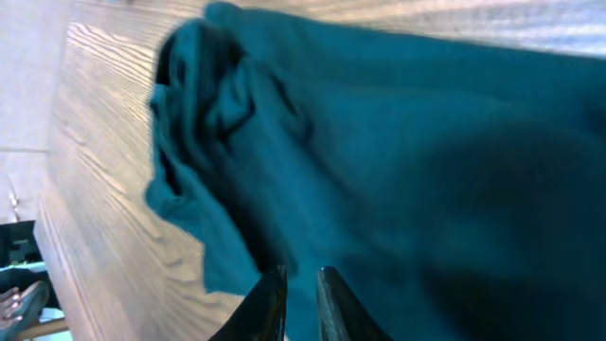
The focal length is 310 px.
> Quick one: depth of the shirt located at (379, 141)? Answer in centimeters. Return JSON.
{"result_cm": 15.2}
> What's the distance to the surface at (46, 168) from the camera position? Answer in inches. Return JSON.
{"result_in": 22.9}
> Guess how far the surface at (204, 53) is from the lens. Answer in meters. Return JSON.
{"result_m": 0.180}
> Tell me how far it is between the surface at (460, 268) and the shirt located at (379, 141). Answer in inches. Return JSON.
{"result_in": 2.6}
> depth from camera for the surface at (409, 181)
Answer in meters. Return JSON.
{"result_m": 0.144}
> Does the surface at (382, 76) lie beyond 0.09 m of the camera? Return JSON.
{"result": true}
